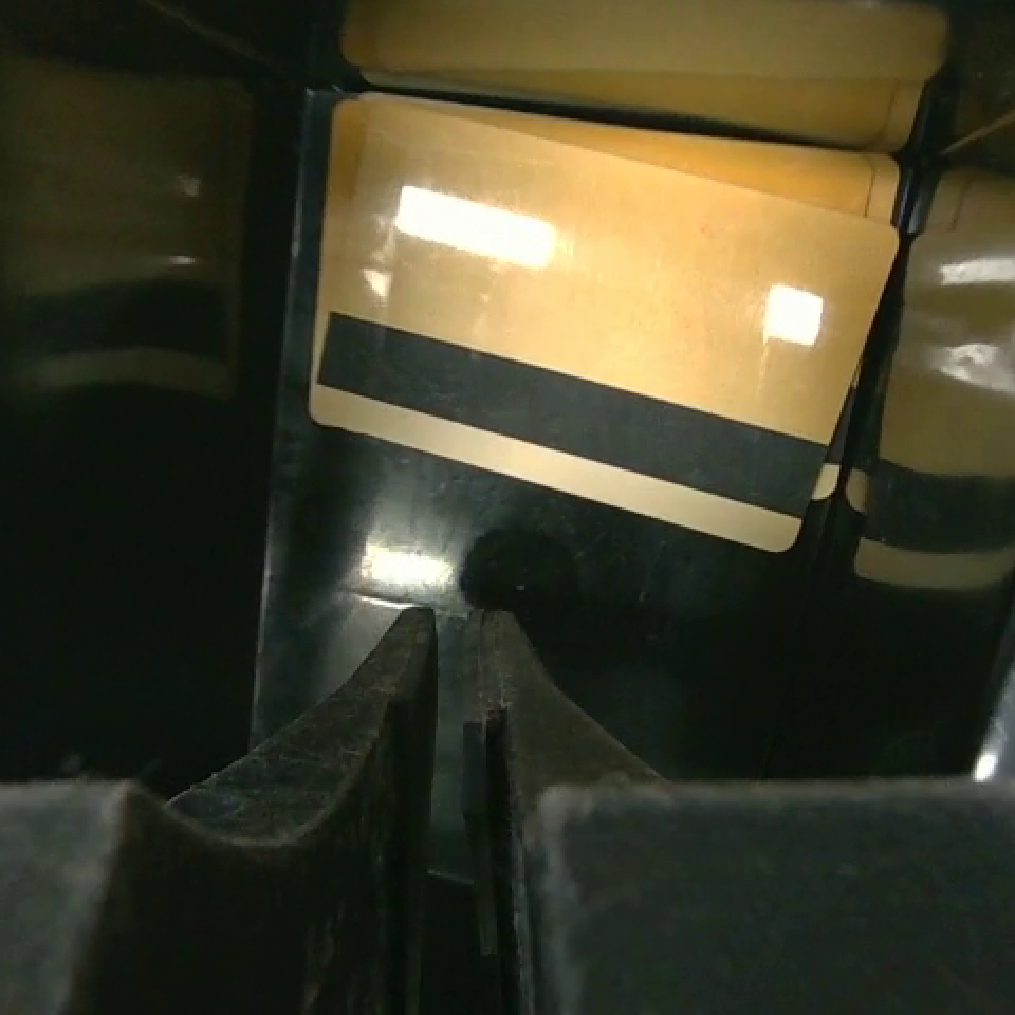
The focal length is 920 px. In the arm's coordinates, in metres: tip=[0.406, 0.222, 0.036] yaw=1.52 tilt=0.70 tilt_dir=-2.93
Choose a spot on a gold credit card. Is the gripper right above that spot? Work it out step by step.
Gold credit card: at (599, 294)
Going straight down, the gripper lands at: (484, 588)
Gap right in the image ≈ 0.021 m
Gap up in the image ≈ 0.052 m
Image right, in the arm's axes = (cos(yaw), sin(yaw)) = (cos(1.52), sin(1.52)) = (0.051, 0.999)
Image up, in the arm's axes = (-sin(yaw), cos(yaw)) = (-0.999, 0.051)
Move = gap right × image right + gap up × image up = 0.021 × (0.051, 0.999) + 0.052 × (-0.999, 0.051) = (-0.051, 0.024) m
Goal = tip + move = (0.406, 0.222) + (-0.051, 0.024) = (0.355, 0.246) m
Distance to move = √((-0.051)² + 0.024²) = 0.056 m
Lined up (within 0.02 m)? 0.056 ≥ 0.02, so no
